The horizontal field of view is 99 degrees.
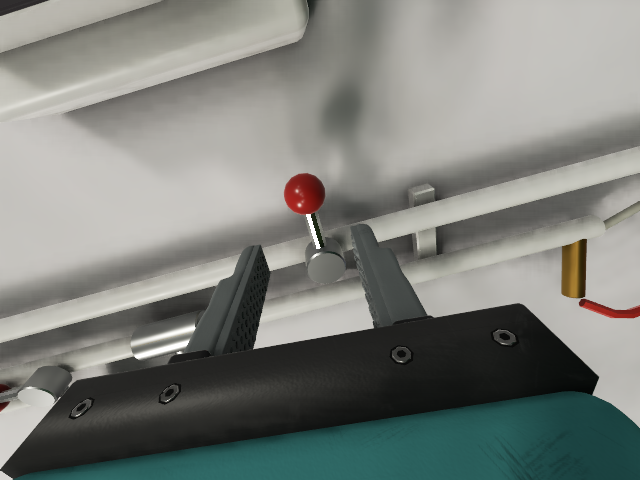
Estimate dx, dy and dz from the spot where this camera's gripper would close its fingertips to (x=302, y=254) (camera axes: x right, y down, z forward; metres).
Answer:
(-0.009, 0.007, 0.085)

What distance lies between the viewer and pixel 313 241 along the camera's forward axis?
0.211 metres

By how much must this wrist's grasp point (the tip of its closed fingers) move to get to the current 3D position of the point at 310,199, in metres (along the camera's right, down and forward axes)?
(0.000, -0.033, 0.030)

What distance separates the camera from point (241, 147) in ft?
0.731

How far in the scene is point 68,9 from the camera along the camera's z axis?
110 millimetres

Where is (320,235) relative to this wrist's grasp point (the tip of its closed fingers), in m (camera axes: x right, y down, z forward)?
(0.007, -0.009, 0.056)

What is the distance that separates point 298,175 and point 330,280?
0.287 feet

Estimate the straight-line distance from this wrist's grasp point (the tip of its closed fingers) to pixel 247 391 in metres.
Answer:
0.100

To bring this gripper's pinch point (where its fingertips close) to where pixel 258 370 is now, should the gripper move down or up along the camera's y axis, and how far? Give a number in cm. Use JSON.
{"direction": "down", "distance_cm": 2.3}

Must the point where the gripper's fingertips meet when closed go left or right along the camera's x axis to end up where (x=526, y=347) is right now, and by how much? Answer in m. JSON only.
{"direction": "right", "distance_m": 0.046}

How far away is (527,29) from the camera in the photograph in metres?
0.200

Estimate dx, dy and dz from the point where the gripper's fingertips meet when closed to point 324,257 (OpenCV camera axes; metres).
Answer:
(0.010, 0.007, 0.057)

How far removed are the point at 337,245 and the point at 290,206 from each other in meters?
0.056

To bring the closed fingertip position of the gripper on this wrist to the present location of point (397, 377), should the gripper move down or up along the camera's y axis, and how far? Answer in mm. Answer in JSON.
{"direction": "down", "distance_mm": 20}

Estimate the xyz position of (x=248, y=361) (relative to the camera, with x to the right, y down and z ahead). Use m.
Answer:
(-0.016, 0.028, 0.063)

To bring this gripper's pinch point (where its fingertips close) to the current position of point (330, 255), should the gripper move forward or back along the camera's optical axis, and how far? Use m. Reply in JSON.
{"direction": "forward", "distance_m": 0.057}

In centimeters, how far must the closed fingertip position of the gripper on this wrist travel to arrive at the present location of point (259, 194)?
11.3

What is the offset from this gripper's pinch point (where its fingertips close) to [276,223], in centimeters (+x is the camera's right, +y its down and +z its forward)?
(-3.5, -2.2, 10.8)

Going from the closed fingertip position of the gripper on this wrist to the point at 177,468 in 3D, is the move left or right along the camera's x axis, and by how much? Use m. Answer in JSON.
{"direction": "left", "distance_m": 0.017}
